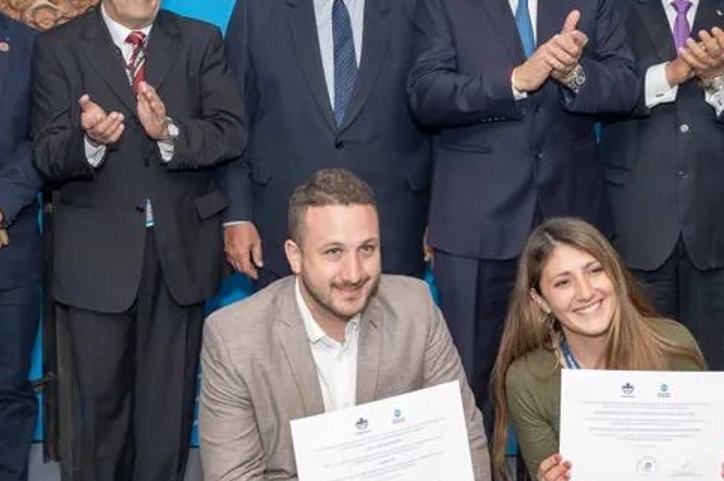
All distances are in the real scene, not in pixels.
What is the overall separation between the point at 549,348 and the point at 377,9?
1464 mm

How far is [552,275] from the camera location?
284 cm

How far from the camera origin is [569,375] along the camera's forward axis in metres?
2.60

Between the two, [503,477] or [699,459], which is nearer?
[699,459]

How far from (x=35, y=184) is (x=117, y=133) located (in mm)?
466

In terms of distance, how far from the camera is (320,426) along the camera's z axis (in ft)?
8.09

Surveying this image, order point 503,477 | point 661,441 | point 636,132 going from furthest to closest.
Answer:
point 636,132, point 503,477, point 661,441

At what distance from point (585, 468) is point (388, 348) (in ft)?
1.83

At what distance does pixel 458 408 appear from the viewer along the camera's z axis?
2576mm

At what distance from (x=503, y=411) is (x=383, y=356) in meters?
0.41

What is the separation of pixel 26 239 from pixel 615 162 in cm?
199

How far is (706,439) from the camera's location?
260 cm

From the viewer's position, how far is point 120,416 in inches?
150

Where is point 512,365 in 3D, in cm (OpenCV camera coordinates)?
(40, 33, 297)

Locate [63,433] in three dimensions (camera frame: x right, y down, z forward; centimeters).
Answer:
(-97, 63, 386)

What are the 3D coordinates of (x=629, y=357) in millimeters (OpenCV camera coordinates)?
(667, 292, 2803)

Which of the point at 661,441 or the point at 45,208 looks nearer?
the point at 661,441

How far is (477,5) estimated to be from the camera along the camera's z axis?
3602mm

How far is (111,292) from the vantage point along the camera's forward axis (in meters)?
3.67

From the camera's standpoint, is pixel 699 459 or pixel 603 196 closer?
pixel 699 459

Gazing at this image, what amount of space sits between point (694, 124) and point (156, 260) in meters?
1.80

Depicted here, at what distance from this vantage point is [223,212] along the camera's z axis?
3834mm

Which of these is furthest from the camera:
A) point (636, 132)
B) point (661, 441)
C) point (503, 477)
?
point (636, 132)
